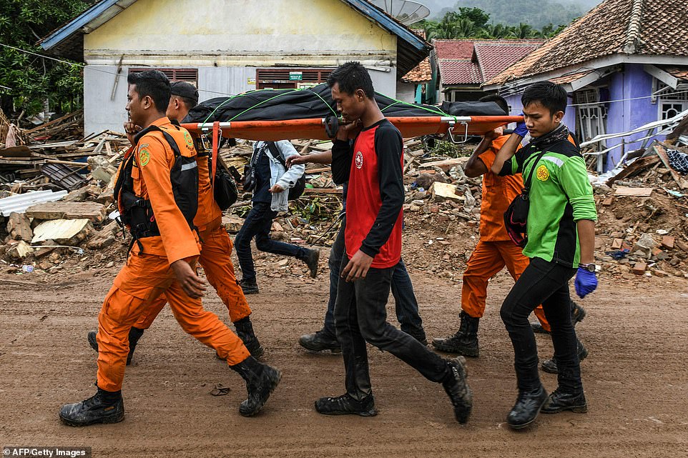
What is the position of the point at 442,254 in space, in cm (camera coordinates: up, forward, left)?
(-35, 784, -135)

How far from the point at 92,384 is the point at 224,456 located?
4.75 feet

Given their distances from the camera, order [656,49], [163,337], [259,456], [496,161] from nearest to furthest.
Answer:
[259,456] → [496,161] → [163,337] → [656,49]

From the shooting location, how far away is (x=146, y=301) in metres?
3.42

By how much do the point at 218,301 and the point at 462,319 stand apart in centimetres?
273

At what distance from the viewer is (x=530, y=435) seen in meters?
3.45

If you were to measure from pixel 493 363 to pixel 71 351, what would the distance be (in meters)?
3.43

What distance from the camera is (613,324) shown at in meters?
5.54

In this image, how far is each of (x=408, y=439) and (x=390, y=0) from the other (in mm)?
16044

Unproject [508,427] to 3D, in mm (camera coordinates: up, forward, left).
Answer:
(-1227, 3525, -1013)

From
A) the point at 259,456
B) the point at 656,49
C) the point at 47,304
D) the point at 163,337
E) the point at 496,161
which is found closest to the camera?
the point at 259,456

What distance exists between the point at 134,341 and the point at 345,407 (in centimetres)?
173

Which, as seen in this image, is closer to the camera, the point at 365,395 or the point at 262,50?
the point at 365,395

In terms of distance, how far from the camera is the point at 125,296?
336cm

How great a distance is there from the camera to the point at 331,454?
3236 mm

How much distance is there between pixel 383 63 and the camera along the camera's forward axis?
15.3m

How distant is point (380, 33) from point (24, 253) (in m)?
10.8

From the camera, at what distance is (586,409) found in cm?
374

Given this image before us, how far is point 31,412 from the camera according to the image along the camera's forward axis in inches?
144

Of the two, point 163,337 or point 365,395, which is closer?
point 365,395

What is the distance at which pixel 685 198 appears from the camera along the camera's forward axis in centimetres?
905

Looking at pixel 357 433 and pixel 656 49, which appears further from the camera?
pixel 656 49

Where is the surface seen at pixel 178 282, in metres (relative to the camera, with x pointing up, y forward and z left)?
(-0.30, 3.24, 0.94)
